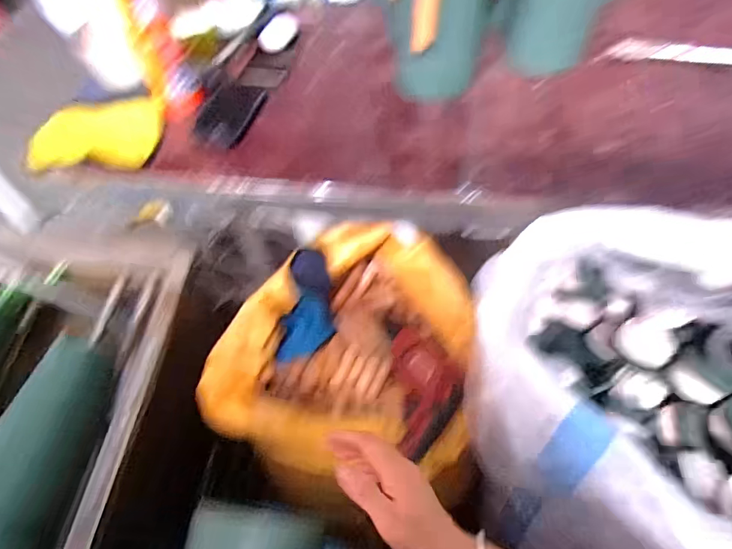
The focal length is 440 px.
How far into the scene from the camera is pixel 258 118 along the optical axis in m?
0.705

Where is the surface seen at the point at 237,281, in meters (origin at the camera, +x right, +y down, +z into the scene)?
(-0.376, 0.020, 1.290)

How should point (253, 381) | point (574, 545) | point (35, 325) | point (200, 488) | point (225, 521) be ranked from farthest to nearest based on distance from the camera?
point (200, 488), point (35, 325), point (253, 381), point (574, 545), point (225, 521)

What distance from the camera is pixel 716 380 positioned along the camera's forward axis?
573 mm

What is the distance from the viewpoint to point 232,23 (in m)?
0.808

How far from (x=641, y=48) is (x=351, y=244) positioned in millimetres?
585

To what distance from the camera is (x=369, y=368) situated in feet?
2.587

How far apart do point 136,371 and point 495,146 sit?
636 millimetres

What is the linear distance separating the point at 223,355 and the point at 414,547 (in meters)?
0.453

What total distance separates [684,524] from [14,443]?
0.826 metres

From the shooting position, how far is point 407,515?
0.379 m

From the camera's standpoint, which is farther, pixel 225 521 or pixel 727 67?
pixel 727 67

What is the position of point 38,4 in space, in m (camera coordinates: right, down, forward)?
(-1.415, -1.167, 1.905)

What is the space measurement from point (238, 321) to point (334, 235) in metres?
0.243

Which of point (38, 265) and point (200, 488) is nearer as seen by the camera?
point (38, 265)

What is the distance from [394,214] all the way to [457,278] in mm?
162

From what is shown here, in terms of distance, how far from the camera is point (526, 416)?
478 mm

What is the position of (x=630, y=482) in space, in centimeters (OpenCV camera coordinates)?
(25.3, 19.9, 42.0)

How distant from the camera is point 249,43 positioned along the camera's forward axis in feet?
2.591

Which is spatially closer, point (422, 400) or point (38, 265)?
point (422, 400)

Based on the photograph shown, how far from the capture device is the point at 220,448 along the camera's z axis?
3.289 ft

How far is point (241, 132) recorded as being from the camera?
2.249 feet

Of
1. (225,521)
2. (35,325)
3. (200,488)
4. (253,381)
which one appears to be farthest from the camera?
(200,488)
